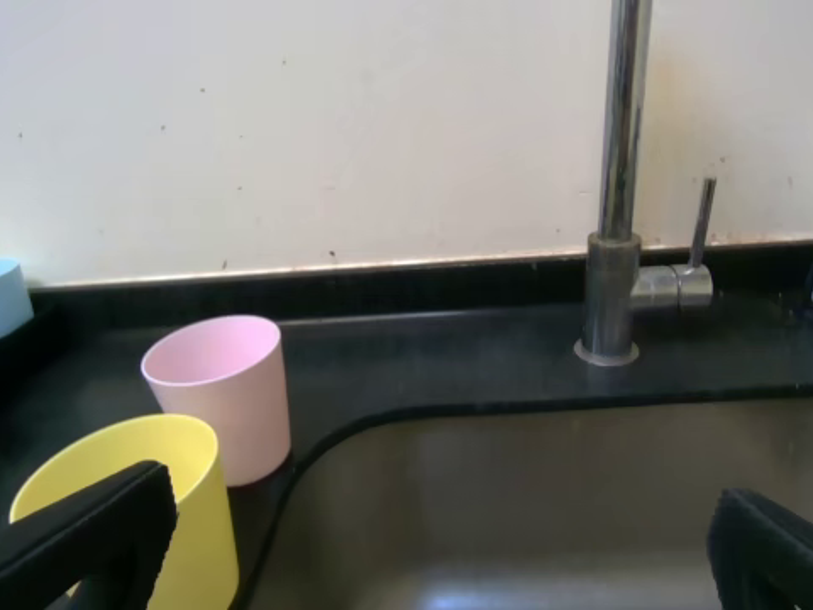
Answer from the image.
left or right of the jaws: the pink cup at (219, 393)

left

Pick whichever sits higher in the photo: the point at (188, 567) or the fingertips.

the fingertips

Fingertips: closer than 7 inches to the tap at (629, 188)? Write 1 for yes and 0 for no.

0

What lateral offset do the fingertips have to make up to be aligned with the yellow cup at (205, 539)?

left by 9.7 centimeters

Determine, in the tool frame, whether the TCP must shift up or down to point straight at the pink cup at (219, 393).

down

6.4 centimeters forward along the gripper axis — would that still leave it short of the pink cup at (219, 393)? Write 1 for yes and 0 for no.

1

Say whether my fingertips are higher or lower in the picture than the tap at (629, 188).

lower

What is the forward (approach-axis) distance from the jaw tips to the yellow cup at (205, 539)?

7.8 centimeters

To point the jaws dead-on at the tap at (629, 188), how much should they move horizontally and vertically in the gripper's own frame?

right by 12.1 centimeters / down by 3.1 centimeters

